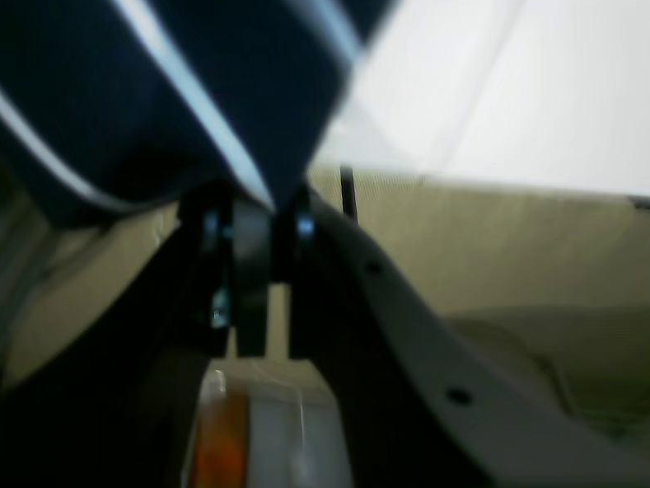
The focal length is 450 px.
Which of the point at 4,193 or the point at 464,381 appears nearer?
the point at 464,381

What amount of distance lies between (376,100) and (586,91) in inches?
2.57

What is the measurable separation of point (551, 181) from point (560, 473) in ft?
0.48

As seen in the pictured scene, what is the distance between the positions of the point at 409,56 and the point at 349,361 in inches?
3.93

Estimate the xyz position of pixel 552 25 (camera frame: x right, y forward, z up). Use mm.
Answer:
(64, 135, 62)

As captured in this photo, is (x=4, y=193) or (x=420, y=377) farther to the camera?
(x=4, y=193)

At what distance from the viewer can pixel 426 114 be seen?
0.15 meters

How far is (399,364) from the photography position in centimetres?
6.3

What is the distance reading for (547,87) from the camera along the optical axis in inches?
5.89

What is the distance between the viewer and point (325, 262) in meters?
0.09

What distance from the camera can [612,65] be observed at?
0.478ft

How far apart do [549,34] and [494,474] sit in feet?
0.43

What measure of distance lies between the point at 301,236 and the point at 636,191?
15.2 centimetres

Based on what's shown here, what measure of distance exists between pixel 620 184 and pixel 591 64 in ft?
0.18

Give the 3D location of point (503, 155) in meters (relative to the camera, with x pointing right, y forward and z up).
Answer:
(0.062, 0.167, 0.031)

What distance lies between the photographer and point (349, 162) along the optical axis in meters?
0.17

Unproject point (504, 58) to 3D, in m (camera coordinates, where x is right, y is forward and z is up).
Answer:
(0.053, 0.142, 0.056)

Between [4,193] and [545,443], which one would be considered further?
[4,193]

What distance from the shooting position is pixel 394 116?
0.503ft

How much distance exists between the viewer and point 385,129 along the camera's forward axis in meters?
0.16

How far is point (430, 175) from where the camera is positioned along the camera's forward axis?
0.17m
